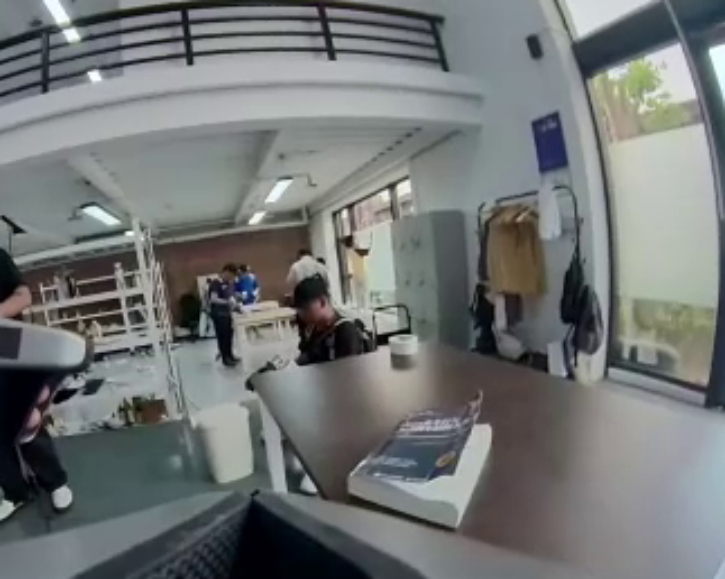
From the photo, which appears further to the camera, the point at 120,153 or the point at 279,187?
the point at 279,187

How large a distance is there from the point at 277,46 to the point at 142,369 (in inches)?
131.93

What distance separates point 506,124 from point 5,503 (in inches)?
192.22

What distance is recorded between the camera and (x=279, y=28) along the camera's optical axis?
2801mm

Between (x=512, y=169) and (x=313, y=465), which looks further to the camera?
(x=512, y=169)

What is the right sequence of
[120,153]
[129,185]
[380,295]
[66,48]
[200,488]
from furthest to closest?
1. [380,295]
2. [129,185]
3. [120,153]
4. [66,48]
5. [200,488]

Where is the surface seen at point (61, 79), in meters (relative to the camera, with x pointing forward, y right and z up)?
(1.961, -2.378, 1.956)

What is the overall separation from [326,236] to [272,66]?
3.512 metres

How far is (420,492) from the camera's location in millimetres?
467

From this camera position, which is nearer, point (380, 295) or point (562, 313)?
point (562, 313)

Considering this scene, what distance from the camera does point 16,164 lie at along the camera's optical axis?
1.770 m

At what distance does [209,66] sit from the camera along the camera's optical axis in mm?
2286

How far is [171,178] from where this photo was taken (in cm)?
405.4

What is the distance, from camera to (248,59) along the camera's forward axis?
2690 mm

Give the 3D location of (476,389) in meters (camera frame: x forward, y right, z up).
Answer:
(0.943, 0.324, -0.266)

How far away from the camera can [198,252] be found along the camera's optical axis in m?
5.112

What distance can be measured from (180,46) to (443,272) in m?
3.414

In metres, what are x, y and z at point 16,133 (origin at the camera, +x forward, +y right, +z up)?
(1.692, -2.570, 1.388)

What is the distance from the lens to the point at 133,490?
57.31 inches

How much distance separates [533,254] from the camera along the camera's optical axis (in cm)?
306.1

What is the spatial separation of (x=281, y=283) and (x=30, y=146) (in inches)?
175.14

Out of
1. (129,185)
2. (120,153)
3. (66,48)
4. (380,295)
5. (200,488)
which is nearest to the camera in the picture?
(200,488)

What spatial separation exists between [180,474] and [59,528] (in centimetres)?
78.5
